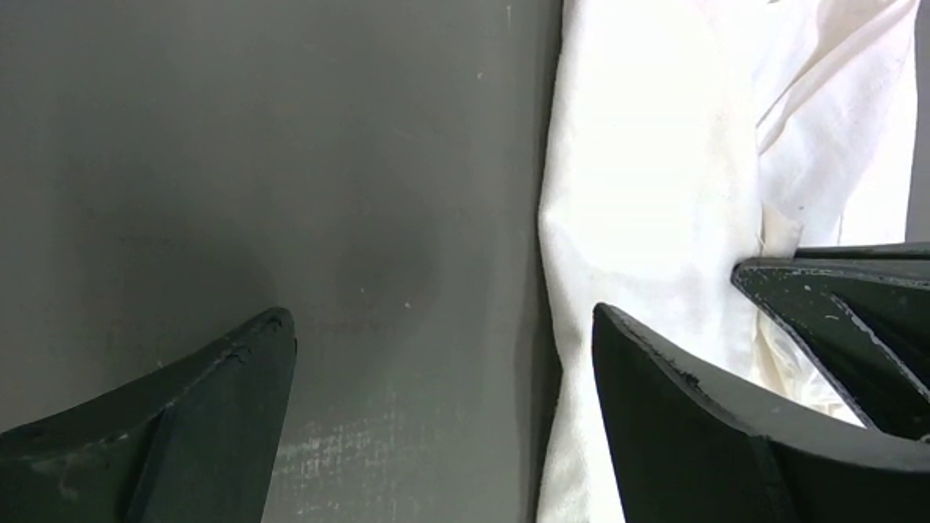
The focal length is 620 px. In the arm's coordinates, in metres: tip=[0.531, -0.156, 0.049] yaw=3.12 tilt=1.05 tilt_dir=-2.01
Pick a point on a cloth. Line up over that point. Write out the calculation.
Cloth: at (732, 124)
Going straight down, the gripper lands at: (390, 315)
Gap right in the image ≈ 0.122 m
Gap up in the image ≈ 0.063 m
Image right, in the arm's axes = (cos(yaw), sin(yaw)) = (cos(3.12), sin(3.12)) = (-1.000, 0.022)
Image up, in the arm's axes = (-sin(yaw), cos(yaw)) = (-0.022, -1.000)
Move = gap right × image right + gap up × image up = 0.122 × (-1.000, 0.022) + 0.063 × (-0.022, -1.000) = (-0.123, -0.060) m
New position = tip + move = (0.531, -0.156) + (-0.123, -0.060) = (0.408, -0.216) m
Length of the move = √((-0.123)² + (-0.060)²) = 0.137 m
Lined up already (within 0.02 m)? 0.137 ≥ 0.02, so no
